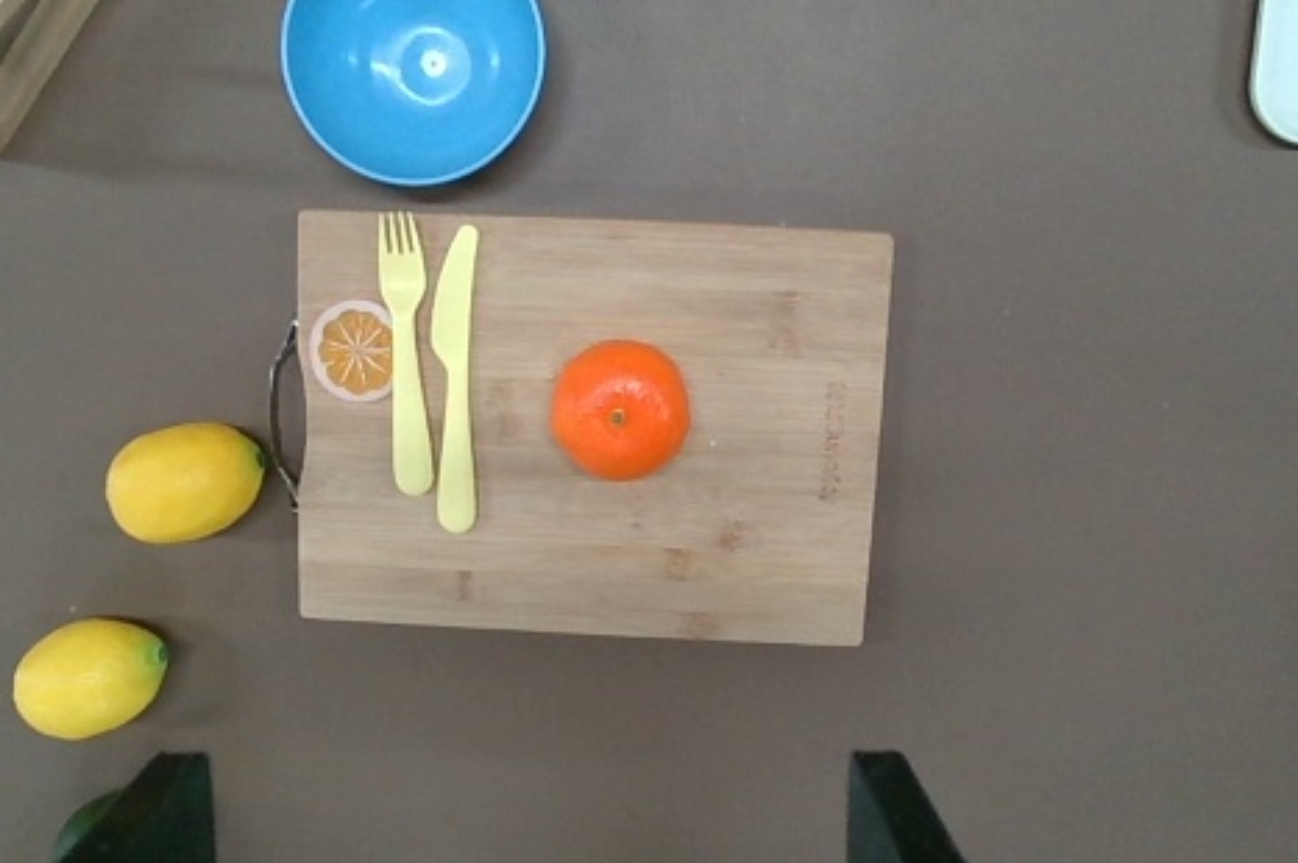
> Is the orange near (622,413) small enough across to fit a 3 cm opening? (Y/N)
N
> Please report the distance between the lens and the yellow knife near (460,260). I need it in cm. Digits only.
59.7
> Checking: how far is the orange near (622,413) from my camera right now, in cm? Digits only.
55.0
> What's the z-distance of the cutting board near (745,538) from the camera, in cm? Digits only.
61.7
